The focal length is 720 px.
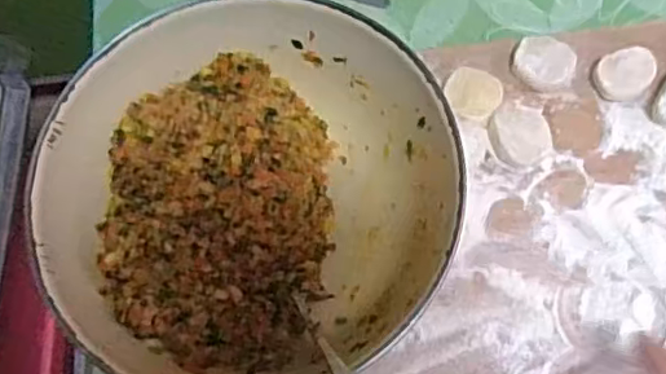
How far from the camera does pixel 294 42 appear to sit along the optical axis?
0.403m

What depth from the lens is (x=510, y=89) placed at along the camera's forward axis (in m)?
0.440

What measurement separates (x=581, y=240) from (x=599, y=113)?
0.082 m

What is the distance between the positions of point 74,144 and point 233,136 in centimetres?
8.0

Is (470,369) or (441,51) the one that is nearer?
(470,369)

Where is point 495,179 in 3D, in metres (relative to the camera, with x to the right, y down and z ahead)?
(0.097, -0.005, 0.426)

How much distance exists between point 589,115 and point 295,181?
0.185m

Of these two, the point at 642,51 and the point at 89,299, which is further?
the point at 642,51

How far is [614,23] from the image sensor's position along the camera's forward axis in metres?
0.474

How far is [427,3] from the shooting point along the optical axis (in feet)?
1.592

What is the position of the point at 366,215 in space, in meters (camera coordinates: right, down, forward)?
(0.020, 0.016, 0.421)

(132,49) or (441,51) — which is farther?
(441,51)

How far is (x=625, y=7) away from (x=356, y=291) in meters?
0.268

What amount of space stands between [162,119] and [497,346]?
0.720 ft

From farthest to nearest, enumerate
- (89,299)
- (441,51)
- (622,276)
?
1. (441,51)
2. (622,276)
3. (89,299)

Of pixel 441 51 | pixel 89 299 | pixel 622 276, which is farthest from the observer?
pixel 441 51

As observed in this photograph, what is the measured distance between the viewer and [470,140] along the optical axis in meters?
0.422

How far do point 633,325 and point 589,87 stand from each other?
146 millimetres

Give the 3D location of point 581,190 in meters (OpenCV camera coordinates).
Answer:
(0.147, 0.002, 0.418)

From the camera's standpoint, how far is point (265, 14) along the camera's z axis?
15.52 inches

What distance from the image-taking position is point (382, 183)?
421 millimetres

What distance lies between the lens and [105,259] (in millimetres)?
367

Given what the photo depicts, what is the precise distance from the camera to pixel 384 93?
1.296ft
